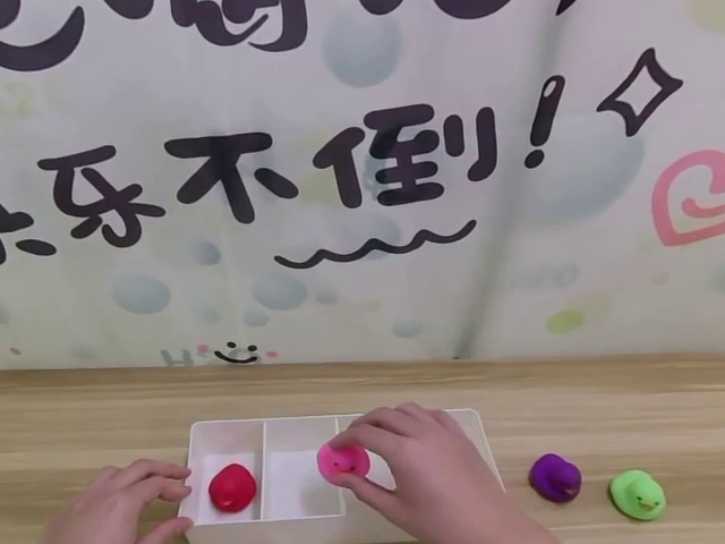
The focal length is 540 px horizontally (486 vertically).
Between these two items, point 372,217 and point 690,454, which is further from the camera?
point 690,454

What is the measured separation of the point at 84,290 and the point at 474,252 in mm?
413

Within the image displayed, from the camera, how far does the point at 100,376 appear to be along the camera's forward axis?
656mm

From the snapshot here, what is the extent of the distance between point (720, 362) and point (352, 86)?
24.15 inches

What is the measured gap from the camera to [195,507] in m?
0.515

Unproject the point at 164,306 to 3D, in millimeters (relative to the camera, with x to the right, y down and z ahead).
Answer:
(-220, 42, 584)

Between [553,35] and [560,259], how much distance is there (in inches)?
10.37

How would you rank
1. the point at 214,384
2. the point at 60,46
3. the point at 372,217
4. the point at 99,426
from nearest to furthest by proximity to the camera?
the point at 60,46 → the point at 372,217 → the point at 99,426 → the point at 214,384

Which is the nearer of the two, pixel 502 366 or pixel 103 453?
pixel 103 453

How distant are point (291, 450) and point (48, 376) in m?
0.348

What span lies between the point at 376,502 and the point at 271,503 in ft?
0.581

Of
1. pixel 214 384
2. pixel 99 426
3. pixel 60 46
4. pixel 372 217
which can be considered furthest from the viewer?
pixel 214 384

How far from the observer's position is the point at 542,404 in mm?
659

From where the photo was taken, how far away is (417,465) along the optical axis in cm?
37.4

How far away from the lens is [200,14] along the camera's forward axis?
1.277 ft

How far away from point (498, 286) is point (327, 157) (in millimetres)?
268

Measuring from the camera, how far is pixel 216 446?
1.834 ft

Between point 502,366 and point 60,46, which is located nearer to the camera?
point 60,46

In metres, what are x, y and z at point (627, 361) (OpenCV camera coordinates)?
(0.344, 0.130, 0.731)

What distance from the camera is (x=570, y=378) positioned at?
70.4cm

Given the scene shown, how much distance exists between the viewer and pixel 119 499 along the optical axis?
14.80 inches

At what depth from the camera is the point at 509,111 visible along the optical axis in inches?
18.47

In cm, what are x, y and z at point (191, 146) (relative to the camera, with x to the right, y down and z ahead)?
(-14.7, -11.8, 46.1)
